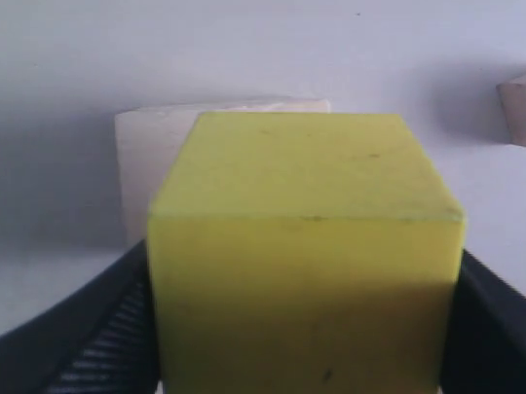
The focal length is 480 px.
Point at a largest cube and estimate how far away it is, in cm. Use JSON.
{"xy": [306, 240], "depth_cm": 8.1}
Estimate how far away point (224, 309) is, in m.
0.085
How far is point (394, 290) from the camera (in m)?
0.085
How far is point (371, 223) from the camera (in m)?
0.080
